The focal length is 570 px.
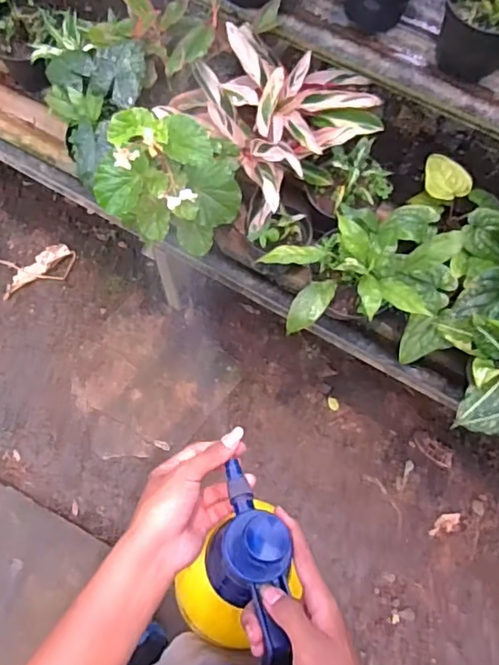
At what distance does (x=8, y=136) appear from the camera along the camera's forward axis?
4.122ft

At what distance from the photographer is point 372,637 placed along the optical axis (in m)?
1.355

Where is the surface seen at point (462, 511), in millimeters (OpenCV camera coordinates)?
(526, 440, 1467)

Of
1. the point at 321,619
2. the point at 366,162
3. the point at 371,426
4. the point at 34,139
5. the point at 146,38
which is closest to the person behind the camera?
the point at 321,619

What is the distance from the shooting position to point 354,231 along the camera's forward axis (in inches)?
38.47

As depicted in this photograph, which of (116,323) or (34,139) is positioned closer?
(34,139)

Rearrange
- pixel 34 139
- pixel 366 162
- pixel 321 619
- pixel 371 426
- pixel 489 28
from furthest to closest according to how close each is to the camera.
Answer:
pixel 371 426
pixel 34 139
pixel 366 162
pixel 489 28
pixel 321 619

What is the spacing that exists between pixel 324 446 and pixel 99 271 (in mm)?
802

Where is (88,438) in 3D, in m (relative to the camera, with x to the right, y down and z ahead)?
(-0.422, 0.272, 1.482)

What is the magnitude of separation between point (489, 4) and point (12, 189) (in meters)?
1.429

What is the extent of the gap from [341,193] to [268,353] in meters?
0.615

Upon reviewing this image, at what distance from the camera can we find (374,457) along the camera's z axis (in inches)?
58.83

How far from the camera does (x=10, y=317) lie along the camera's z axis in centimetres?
159.4

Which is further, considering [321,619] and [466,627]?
[466,627]

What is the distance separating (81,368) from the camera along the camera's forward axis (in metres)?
1.534

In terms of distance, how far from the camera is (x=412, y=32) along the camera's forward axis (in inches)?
40.71

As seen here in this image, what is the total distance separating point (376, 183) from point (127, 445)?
894 mm

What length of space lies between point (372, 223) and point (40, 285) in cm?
102.7

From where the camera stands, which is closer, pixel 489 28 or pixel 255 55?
pixel 489 28

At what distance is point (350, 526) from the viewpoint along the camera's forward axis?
4.685 feet

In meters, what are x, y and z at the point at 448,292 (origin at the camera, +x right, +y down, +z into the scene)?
(0.358, -0.074, 1.047)

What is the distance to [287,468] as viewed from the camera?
1462mm

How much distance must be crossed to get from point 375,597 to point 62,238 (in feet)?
4.223
